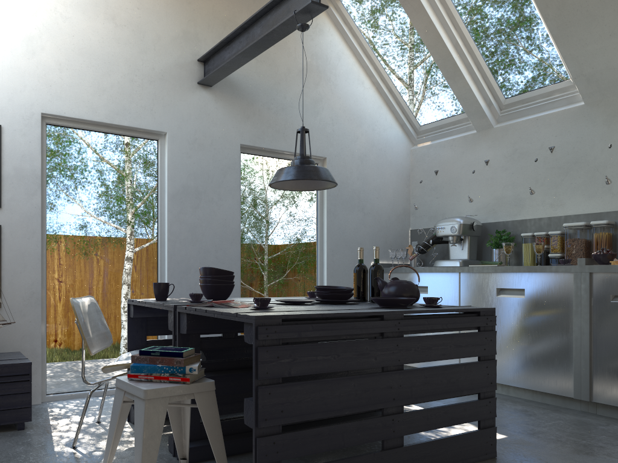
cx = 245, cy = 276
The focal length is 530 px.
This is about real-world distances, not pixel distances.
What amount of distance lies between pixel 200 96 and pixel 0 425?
298 centimetres

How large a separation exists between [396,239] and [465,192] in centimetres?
84

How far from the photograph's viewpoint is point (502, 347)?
426 centimetres

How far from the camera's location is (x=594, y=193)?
417cm

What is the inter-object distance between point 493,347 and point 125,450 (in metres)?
2.04

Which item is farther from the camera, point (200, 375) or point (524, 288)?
point (524, 288)

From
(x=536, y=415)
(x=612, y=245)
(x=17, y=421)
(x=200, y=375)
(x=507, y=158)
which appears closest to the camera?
(x=200, y=375)

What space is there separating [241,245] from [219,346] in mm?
2065

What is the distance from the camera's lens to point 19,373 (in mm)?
3184

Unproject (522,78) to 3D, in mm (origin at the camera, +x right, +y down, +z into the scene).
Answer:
(2434, -1719, 4567)

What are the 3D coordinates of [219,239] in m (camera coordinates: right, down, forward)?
(-0.21, -0.32, 4.59)

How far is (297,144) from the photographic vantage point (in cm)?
501

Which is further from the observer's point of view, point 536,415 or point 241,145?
point 241,145

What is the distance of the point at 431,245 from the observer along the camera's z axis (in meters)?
5.17

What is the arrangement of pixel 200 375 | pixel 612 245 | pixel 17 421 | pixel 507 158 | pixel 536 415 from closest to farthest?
pixel 200 375 → pixel 17 421 → pixel 536 415 → pixel 612 245 → pixel 507 158

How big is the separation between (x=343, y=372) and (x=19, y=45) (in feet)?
10.4

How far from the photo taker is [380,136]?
5.56 meters

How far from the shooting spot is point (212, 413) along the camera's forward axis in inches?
88.2

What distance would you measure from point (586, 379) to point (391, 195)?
8.66 feet

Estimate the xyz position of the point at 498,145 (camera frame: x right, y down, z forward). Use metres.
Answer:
(2.37, -1.21, 4.88)

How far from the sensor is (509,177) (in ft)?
15.7

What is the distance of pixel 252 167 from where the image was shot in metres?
4.85

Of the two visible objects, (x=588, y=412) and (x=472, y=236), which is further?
(x=472, y=236)
